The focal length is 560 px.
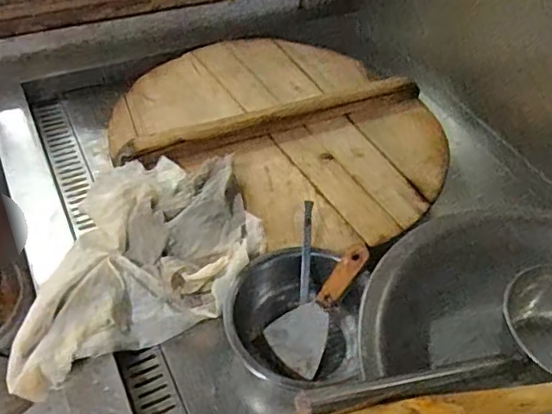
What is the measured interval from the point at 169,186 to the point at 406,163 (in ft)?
1.27

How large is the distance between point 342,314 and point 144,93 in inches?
20.90

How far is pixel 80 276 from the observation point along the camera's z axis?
740mm

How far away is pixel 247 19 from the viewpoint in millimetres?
1307

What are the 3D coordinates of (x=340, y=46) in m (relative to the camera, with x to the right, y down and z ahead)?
(0.158, -0.396, 1.382)

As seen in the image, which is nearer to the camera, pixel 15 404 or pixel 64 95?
pixel 64 95

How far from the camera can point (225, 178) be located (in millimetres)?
842

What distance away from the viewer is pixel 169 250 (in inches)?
31.61

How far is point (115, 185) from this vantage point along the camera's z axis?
833mm

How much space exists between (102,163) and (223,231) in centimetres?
35.8

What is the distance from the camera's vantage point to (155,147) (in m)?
0.88

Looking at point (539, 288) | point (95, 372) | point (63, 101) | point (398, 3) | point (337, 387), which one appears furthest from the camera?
point (398, 3)

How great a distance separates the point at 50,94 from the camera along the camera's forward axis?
46.11 inches

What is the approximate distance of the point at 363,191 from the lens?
2.912 feet

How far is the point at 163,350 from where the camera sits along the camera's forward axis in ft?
2.44

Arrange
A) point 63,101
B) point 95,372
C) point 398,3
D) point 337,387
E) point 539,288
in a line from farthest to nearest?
point 398,3, point 63,101, point 539,288, point 95,372, point 337,387

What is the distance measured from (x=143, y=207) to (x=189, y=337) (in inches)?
7.80

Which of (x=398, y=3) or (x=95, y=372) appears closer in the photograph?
(x=95, y=372)

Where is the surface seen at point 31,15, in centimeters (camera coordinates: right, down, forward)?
(-47.9, -37.6, 109.8)

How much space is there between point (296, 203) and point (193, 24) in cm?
61.2

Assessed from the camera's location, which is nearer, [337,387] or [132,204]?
[337,387]

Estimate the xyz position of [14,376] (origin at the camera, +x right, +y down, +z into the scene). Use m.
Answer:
(-0.301, 0.195, 0.645)

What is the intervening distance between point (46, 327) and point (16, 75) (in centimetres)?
67.3
